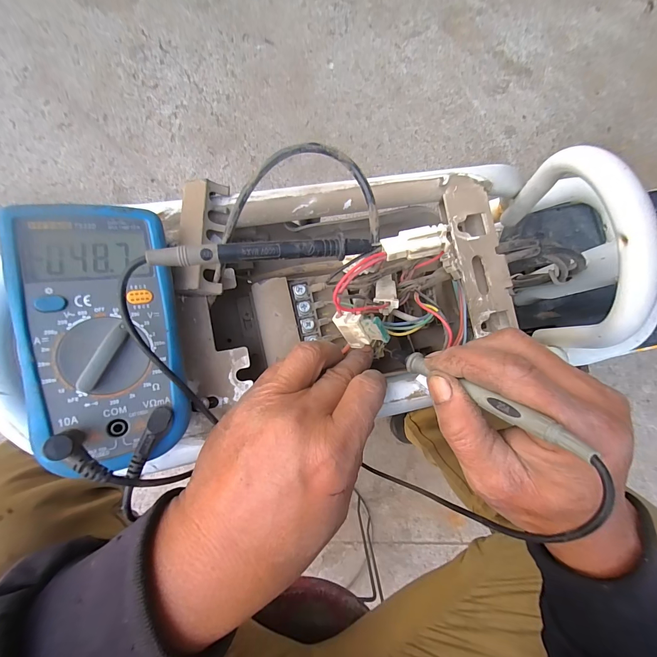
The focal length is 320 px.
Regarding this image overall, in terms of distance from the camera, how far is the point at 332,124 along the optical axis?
69.4cm

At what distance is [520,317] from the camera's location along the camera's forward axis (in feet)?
1.479

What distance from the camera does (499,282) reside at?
235 millimetres

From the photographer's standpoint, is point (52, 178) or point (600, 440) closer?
point (600, 440)

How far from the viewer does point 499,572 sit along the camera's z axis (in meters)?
0.298

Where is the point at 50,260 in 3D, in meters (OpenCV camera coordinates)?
(-0.138, -0.033, 0.157)

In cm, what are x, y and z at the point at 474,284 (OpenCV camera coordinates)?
(10.7, -3.2, 23.2)

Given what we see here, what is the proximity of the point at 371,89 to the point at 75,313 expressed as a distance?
0.779m

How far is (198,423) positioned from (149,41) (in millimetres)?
870

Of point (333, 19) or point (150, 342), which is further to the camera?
point (333, 19)

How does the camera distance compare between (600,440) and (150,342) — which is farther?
(150,342)

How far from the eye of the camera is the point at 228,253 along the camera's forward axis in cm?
15.7

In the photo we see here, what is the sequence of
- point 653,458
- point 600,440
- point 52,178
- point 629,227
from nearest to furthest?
point 600,440
point 629,227
point 52,178
point 653,458

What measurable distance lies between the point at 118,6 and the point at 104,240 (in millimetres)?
862

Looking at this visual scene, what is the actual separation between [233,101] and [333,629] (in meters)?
0.948

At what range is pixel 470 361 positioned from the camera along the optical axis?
165 mm

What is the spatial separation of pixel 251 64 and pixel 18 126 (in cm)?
49.7

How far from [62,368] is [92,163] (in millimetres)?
732

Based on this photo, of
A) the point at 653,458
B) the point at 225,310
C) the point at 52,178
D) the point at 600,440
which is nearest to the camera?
the point at 600,440

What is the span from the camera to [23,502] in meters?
0.227

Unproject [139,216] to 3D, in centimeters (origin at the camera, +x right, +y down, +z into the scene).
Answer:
(-10.4, -6.1, 17.4)

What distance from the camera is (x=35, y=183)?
2.153 ft

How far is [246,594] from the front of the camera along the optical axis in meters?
0.137
